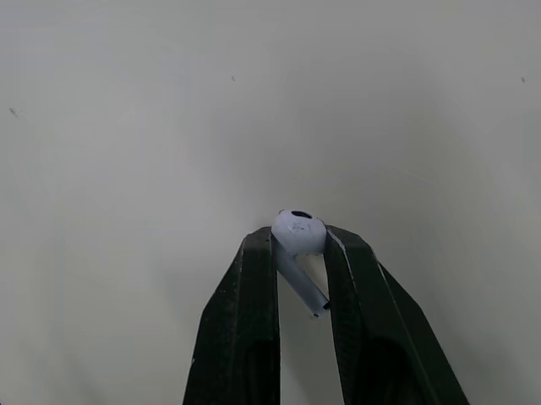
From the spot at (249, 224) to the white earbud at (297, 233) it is 20 mm.
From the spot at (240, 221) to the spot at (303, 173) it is 25 mm.
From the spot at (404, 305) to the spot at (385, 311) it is 6 mm.
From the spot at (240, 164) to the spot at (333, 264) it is 44 mm.
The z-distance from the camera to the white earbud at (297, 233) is 90 mm.
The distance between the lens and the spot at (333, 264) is 82 mm.
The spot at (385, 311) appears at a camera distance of 64 mm.
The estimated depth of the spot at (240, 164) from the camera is 105 mm.
